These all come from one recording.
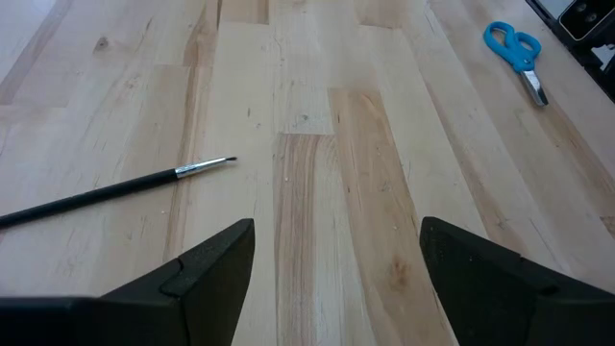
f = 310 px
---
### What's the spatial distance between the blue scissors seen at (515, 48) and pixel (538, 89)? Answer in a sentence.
I'd say 54 millimeters.

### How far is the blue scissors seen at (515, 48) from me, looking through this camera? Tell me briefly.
Somewhere near 297 millimeters.

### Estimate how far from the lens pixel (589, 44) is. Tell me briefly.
Around 310 millimeters.

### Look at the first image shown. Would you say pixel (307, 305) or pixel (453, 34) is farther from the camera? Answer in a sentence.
Pixel (453, 34) is the more distant one.

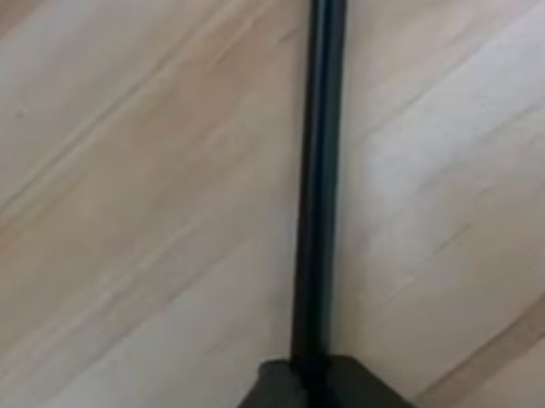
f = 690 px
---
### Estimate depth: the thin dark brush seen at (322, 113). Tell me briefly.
91 millimeters.

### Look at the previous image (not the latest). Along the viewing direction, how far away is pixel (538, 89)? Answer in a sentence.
That's 271 millimeters.

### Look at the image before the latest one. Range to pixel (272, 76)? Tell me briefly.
Estimated at 237 millimeters.

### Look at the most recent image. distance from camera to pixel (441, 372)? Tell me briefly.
Close to 100 millimeters.

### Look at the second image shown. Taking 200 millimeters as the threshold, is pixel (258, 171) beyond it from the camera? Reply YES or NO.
NO.

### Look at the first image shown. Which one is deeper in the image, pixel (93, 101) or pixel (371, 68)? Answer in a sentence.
Pixel (371, 68) is the farther one.

